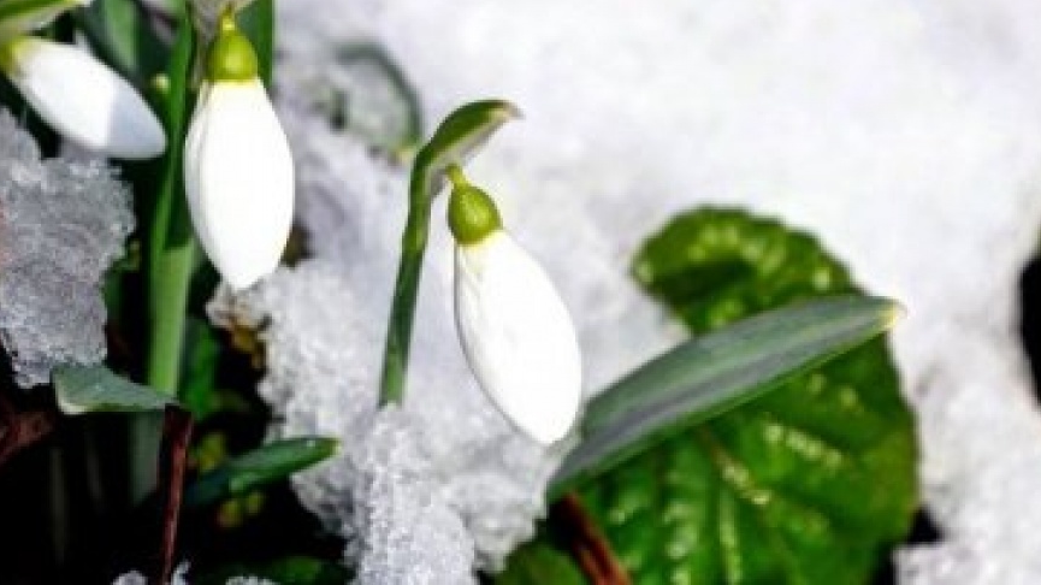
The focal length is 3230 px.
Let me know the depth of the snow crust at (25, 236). 27.7 cm or so.
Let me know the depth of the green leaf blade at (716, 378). 29.2 cm or so.
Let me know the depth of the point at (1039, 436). 34.8 cm or so.
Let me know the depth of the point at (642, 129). 39.3 cm or so.
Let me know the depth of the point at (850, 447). 33.2 cm or so.
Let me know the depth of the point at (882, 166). 39.1 cm or so.
